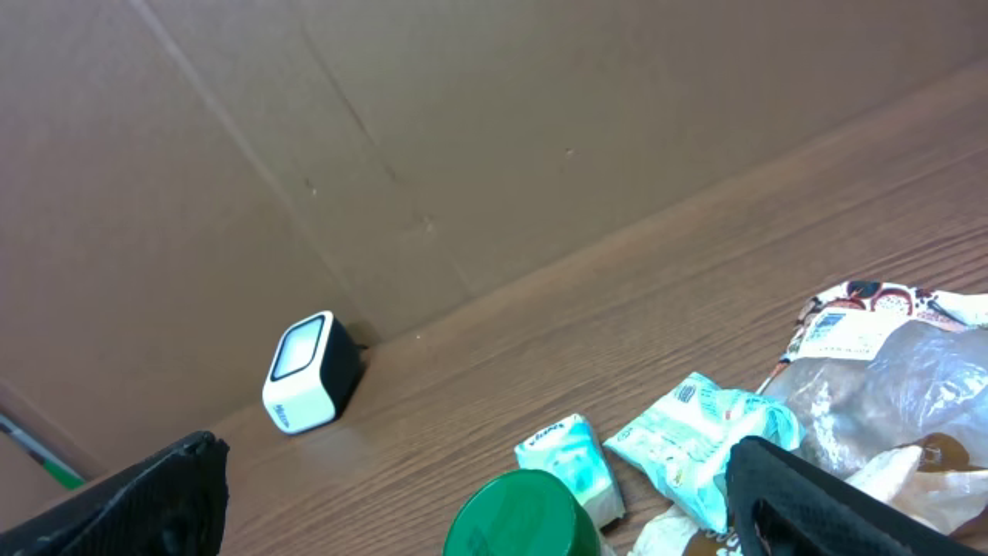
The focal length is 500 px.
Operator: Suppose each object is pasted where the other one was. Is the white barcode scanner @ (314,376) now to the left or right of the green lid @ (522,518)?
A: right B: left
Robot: A
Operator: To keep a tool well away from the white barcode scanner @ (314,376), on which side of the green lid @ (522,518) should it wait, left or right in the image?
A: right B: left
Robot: A
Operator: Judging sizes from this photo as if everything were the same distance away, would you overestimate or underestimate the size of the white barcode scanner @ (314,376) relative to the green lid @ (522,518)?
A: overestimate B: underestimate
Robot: B
